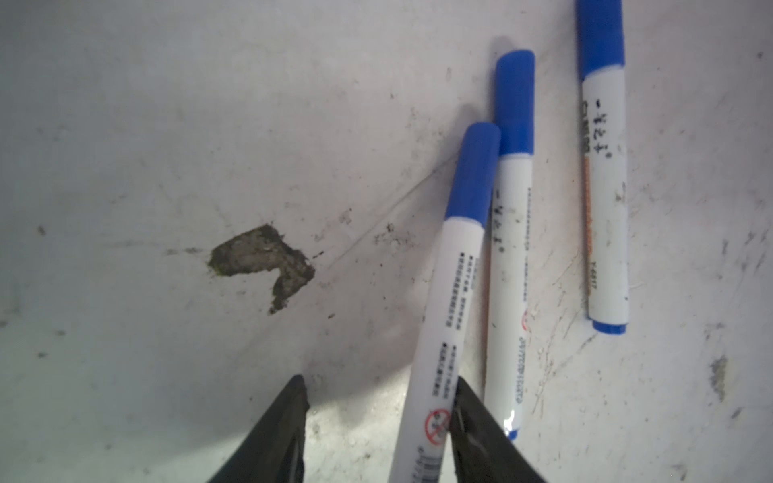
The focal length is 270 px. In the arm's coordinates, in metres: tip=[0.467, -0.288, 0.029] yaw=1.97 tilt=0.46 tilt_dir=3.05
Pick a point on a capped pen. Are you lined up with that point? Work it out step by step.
Capped pen: at (452, 293)
Going straight down, the gripper lands at: (377, 395)
Gap right in the picture ≈ 0.021 m
Gap up in the picture ≈ 0.036 m
Picture right, in the arm's axes = (cos(yaw), sin(yaw)) = (cos(1.97), sin(1.97)) = (-0.389, 0.921)
Picture up, in the arm's axes = (-sin(yaw), cos(yaw)) = (-0.921, -0.389)
Move = gap right × picture right + gap up × picture up = 0.021 × (-0.389, 0.921) + 0.036 × (-0.921, -0.389) = (-0.041, 0.005) m
Goal = tip + move = (0.467, -0.288) + (-0.041, 0.005) = (0.426, -0.283) m
Distance to move = √((-0.041)² + 0.005²) = 0.041 m
Lined up (within 0.02 m)? 0.041 ≥ 0.02, so no
